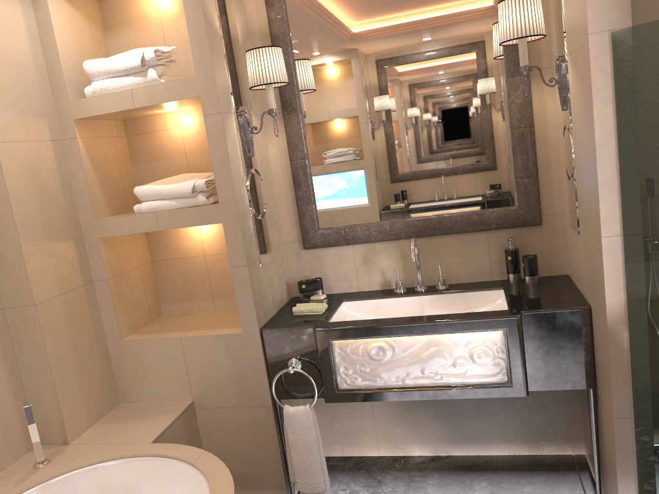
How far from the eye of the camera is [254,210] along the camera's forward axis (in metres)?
2.54

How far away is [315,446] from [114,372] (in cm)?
102

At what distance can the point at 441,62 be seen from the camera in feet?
8.30

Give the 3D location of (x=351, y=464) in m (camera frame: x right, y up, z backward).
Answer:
(0.11, -1.10, -2.88)

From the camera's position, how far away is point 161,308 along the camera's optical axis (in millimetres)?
2985

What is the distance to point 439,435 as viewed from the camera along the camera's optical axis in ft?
9.25

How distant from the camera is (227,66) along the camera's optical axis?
7.91 feet

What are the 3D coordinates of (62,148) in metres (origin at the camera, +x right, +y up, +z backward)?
(-1.17, 0.43, -2.50)

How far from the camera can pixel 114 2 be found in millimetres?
2711

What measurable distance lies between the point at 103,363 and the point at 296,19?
5.95 feet

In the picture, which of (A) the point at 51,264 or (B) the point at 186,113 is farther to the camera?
(B) the point at 186,113

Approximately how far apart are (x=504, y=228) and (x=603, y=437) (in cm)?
95

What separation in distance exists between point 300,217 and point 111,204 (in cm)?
89

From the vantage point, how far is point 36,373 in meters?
2.32

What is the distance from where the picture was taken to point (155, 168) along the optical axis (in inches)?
112

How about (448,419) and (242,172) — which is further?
(448,419)

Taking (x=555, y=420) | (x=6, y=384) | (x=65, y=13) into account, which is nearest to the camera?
(x=6, y=384)

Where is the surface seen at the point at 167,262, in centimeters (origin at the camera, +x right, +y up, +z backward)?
(-83, -8, -292)

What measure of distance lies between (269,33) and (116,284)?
138cm

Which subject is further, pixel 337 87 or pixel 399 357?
pixel 337 87

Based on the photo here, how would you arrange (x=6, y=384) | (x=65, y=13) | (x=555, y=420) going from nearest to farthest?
(x=6, y=384) → (x=65, y=13) → (x=555, y=420)

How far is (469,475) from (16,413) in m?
1.98

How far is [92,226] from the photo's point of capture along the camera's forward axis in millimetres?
2548
